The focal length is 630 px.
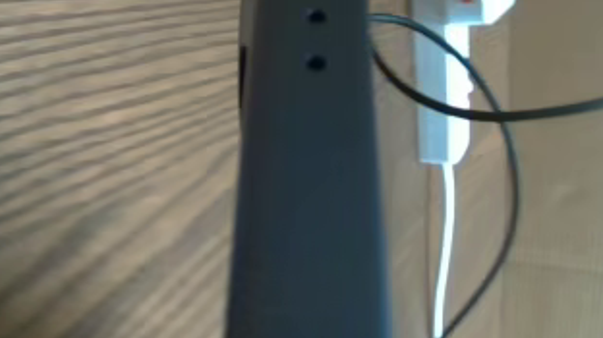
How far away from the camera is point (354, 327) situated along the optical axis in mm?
62

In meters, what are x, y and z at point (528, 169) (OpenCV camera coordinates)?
(0.308, 0.001, 0.872)

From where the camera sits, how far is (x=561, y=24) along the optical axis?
0.81 metres

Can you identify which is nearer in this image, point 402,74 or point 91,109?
point 91,109

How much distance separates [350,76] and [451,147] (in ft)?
1.27

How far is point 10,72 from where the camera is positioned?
0.14 metres

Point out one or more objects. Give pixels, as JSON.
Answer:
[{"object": "socket", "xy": [449, 91]}]

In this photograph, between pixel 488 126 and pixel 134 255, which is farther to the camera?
pixel 488 126

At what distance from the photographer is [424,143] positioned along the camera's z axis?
1.511 ft

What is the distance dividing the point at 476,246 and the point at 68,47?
0.61m

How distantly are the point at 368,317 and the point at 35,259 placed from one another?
0.383 feet

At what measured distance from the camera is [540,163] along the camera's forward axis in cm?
86.5

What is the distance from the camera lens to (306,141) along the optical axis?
0.07 metres

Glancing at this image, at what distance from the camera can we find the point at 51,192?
157mm

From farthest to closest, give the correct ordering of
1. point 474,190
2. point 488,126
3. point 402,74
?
1. point 488,126
2. point 474,190
3. point 402,74

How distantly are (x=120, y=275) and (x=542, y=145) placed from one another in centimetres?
77.5

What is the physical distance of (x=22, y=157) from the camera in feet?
0.49

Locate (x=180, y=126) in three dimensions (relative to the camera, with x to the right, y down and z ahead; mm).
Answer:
(-40, -14, 205)
